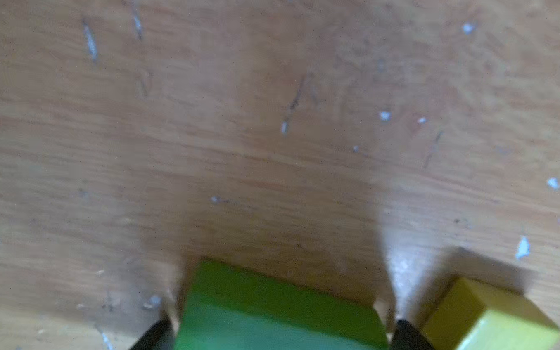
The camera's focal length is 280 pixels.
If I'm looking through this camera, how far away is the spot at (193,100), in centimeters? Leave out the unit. 6.7
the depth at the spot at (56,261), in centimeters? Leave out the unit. 8.0
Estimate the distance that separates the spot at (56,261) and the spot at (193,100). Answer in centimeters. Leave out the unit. 6.2
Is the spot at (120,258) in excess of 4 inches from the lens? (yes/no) No
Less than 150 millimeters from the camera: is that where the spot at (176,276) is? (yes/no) Yes
